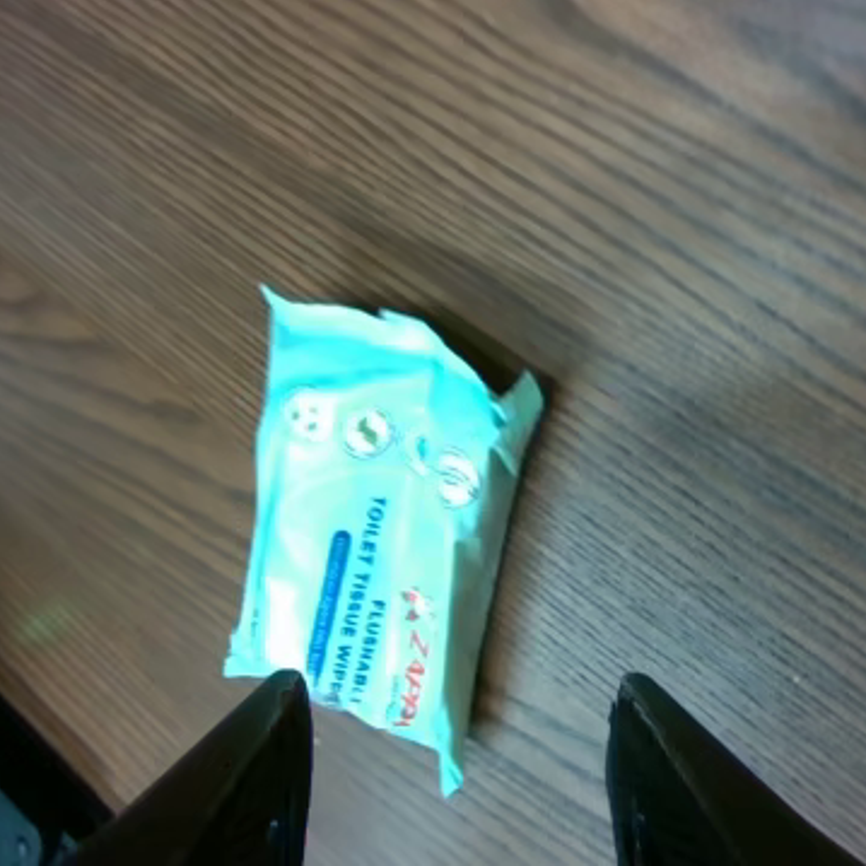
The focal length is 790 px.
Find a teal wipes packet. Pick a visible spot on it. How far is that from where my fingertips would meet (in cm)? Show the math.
Where the fingertips would meet: pixel (454, 715), depth: about 9.5 cm
Teal wipes packet: pixel (391, 445), depth: about 19.0 cm
Forward = object depth - fingertip depth = 19.0 - 9.5 = 9.5 cm
Right of the fingertips: about -1.5 cm
Down from the fingertips: about -3.1 cm
Distance = sqrt(forward^2 + right^2 + down^2) = sqrt(9.5^2 + (-1.5)^2 + (-3.1)^2) = 10.1 cm
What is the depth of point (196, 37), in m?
0.222
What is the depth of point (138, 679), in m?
0.309
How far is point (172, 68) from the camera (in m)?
0.228
